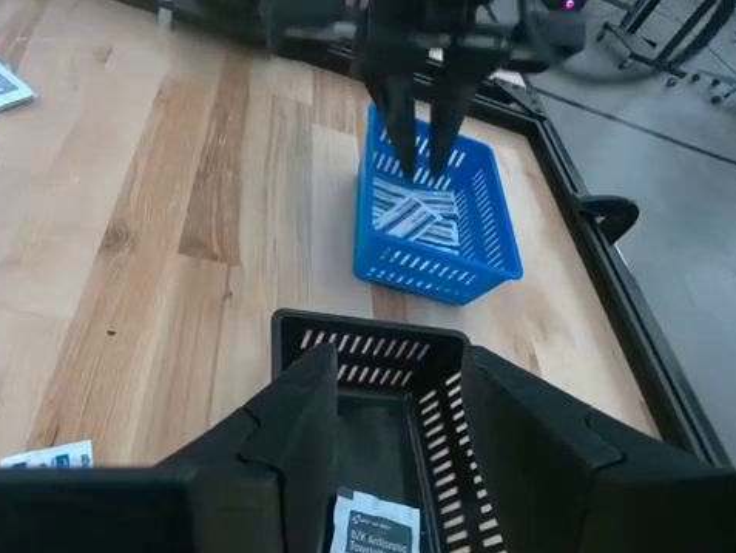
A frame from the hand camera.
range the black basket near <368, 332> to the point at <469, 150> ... 0.23 m
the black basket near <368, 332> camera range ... 0.26 m
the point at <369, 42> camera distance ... 0.27 m
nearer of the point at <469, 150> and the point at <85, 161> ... the point at <85, 161>
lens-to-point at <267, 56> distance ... 0.50 m
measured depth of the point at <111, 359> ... 0.25 m
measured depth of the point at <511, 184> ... 0.52 m
